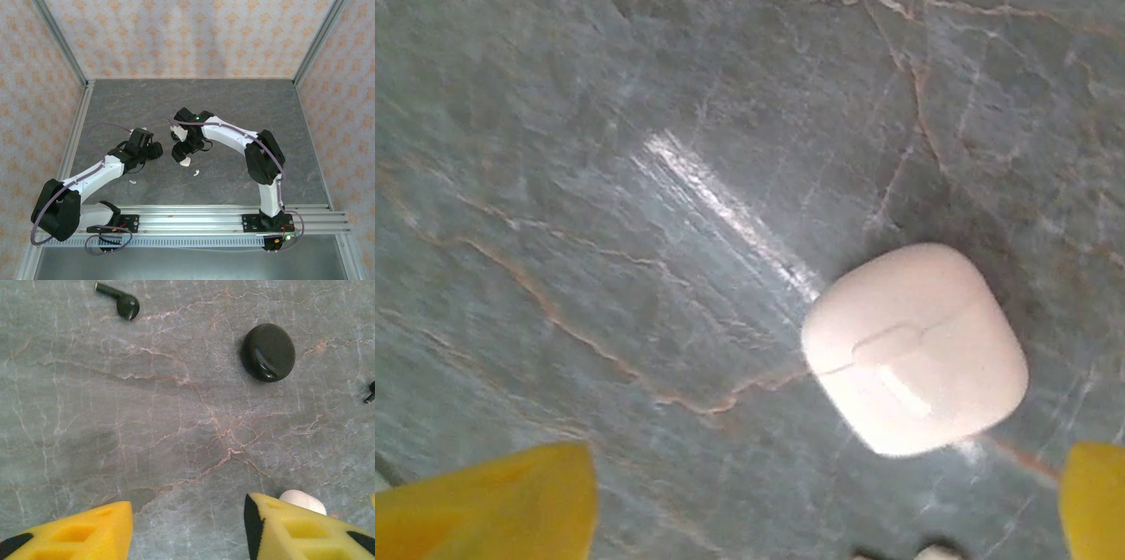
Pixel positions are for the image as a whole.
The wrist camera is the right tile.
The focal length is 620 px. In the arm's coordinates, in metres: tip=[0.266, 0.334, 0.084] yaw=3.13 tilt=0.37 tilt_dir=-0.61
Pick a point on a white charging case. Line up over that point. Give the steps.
White charging case: pixel (914, 348)
Spot straight below the gripper: (887, 360)
Gap right in the picture ≈ 0.006 m
Gap up in the picture ≈ 0.003 m
Picture right, in the arm's axes = (cos(yaw), sin(yaw)) = (cos(3.13), sin(3.13)) = (-1.000, 0.012)
Picture up, in the arm's axes = (-sin(yaw), cos(yaw)) = (-0.012, -1.000)
Move = gap right * picture right + gap up * picture up = 0.006 * (-1.000, 0.012) + 0.003 * (-0.012, -1.000) = (-0.006, -0.003) m
New position = tip + move = (0.266, 0.334) + (-0.006, -0.003) = (0.260, 0.331) m
Length of the move = sqrt((-0.006)^2 + (-0.003)^2) = 0.007 m
Lined up to begin with (within 0.02 m)? 0.007 < 0.02, so yes
